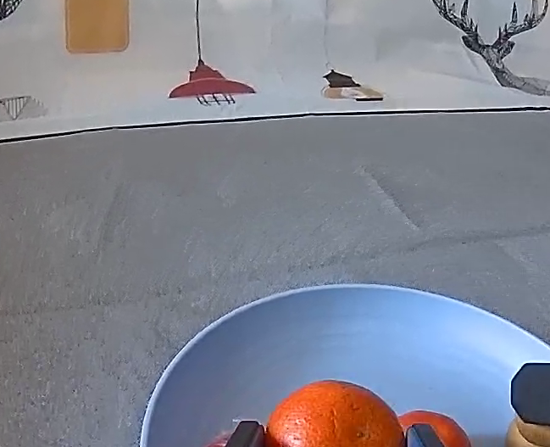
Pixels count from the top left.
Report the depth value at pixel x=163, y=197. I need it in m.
0.416 m
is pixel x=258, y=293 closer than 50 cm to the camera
yes
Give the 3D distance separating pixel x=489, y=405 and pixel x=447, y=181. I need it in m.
0.240 m
